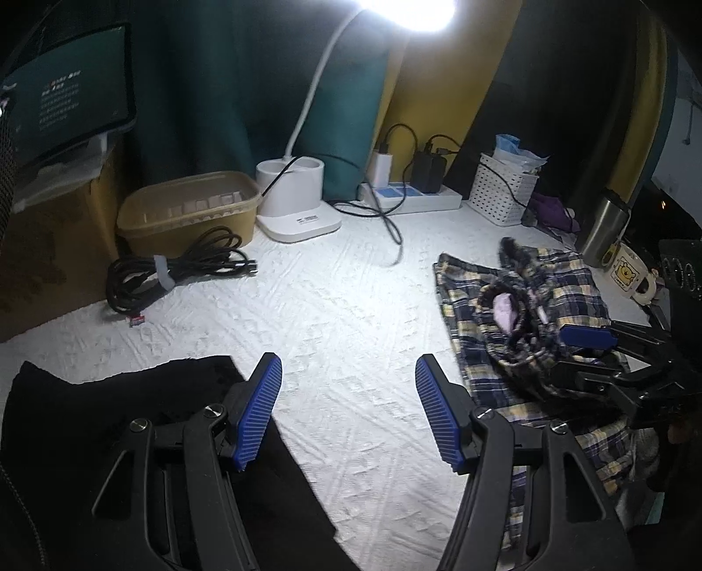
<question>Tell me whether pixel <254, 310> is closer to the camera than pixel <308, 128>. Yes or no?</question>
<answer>Yes</answer>
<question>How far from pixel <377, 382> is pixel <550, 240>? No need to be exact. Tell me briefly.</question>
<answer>Close to 52 centimetres.</answer>
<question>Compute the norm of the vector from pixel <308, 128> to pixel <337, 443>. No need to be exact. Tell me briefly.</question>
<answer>Looks like 33 centimetres.</answer>
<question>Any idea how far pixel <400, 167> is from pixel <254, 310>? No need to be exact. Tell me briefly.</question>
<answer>Just about 34 centimetres.</answer>
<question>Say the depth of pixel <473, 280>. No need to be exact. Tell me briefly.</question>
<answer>The camera is 28 centimetres from pixel <473, 280>.</answer>
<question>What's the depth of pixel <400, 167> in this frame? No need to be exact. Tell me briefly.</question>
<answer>It's roughly 41 centimetres from the lens.</answer>
